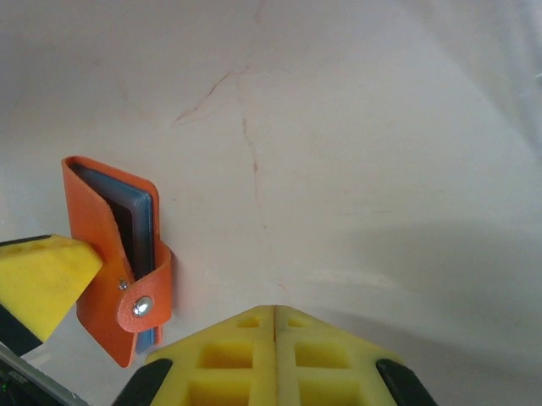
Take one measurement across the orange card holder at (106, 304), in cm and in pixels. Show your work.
Real span ≈ 10.2 cm
Opposite edges: (112, 167), (131, 360)
Span in pixels = √((131 − 112)² + (360 − 167)²) = 194 px
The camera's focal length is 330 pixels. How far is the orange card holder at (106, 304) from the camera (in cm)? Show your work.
Distance = focal length × real span / span in pixels = 330 × 10.2 / 194 = 17.4 cm
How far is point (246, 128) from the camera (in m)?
0.122
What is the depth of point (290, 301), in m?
0.130
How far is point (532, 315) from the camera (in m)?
0.085
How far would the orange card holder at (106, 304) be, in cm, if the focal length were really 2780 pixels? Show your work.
Distance = focal length × real span / span in pixels = 2780 × 10.2 / 194 = 146.2 cm
